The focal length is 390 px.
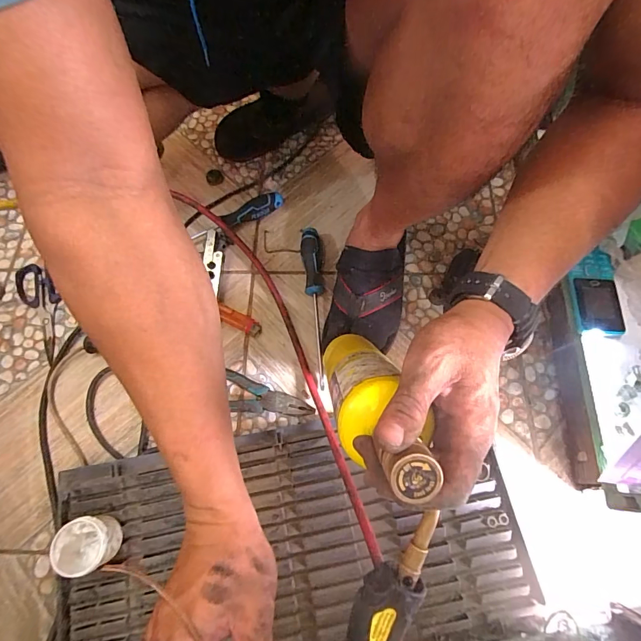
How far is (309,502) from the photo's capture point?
1.590 feet

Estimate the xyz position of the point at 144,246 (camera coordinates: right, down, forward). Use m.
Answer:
(-0.120, -0.050, 0.266)

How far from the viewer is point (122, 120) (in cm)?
24.3

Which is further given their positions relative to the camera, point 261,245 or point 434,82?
point 261,245

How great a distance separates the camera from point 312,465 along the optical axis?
495 millimetres

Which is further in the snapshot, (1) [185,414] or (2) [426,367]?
(1) [185,414]

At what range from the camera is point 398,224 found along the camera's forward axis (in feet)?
1.472

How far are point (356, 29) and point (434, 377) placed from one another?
28.3 cm

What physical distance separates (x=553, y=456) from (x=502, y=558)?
0.482 ft

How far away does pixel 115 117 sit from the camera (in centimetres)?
23.8

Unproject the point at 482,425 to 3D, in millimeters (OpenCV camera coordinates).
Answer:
(98, 63, 237)

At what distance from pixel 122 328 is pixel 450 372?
213mm

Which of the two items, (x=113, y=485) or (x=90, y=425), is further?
(x=90, y=425)

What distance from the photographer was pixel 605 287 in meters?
0.459

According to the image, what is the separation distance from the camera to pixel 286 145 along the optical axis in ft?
2.365

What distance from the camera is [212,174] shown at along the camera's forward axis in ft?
2.278

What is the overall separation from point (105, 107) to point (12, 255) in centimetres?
56.6

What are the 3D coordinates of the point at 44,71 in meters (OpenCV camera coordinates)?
(-0.143, -0.129, 0.203)

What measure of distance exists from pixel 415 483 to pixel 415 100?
0.785 feet

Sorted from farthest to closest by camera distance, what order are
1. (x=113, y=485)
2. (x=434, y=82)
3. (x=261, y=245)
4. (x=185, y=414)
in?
(x=261, y=245)
(x=113, y=485)
(x=185, y=414)
(x=434, y=82)

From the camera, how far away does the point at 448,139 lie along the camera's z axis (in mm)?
270

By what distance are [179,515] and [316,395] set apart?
0.224 metres

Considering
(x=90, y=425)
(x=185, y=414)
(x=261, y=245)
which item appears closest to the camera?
(x=185, y=414)
